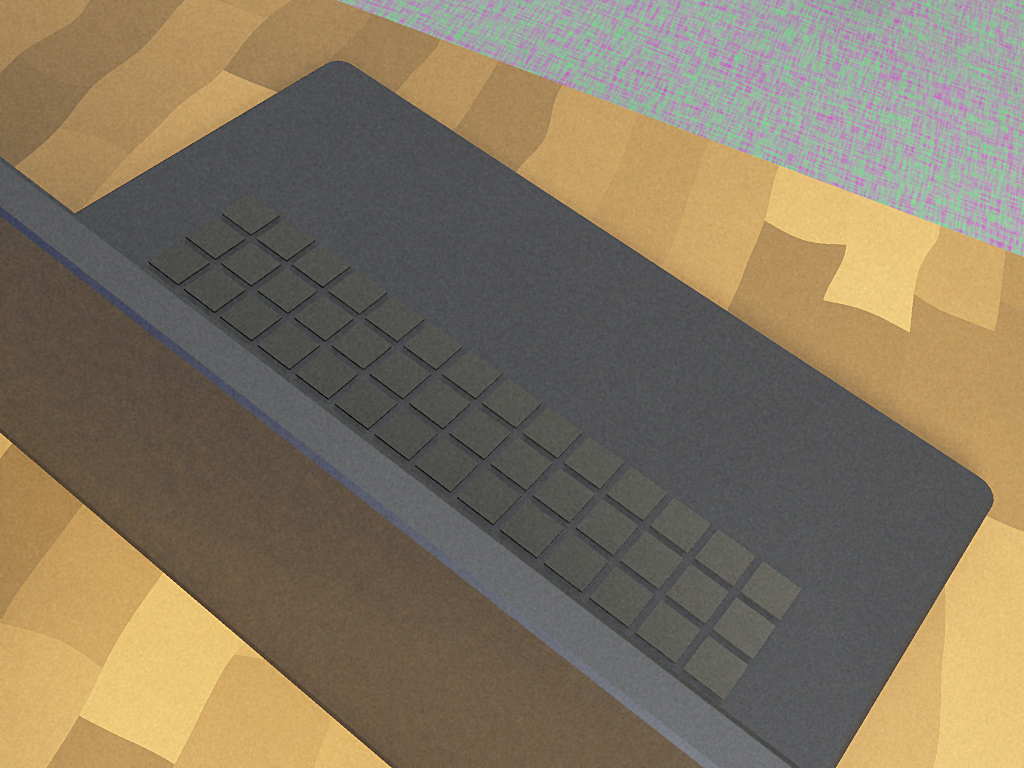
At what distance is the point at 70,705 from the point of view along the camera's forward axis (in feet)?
1.187

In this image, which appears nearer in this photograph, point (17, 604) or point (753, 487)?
point (17, 604)

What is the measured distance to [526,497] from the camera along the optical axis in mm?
421

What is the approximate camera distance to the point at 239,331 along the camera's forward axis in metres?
0.443

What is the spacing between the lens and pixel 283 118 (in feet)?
1.703

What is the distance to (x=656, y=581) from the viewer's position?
408 mm

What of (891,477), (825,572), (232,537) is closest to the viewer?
(232,537)

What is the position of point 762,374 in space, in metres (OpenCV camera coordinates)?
(0.099, -0.004, 0.476)

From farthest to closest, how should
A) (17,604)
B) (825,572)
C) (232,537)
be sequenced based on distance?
(825,572) > (17,604) > (232,537)

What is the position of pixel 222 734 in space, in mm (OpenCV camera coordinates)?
(-88, 106, 364)

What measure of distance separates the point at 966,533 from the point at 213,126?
1.155 ft

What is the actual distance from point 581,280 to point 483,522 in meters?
0.125

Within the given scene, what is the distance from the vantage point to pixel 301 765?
0.363 metres

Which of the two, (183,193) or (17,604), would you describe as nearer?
(17,604)

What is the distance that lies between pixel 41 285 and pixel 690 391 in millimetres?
296

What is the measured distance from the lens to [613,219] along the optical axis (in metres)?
0.534

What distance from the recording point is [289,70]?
0.558 m

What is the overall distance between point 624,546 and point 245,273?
17.8 cm

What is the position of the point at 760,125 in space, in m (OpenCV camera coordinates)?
(0.348, -0.362, 1.687)

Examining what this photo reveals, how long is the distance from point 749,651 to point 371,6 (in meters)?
1.470

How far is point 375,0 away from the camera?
171.0 cm

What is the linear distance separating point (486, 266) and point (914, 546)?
19.6cm

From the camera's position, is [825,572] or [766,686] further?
[825,572]
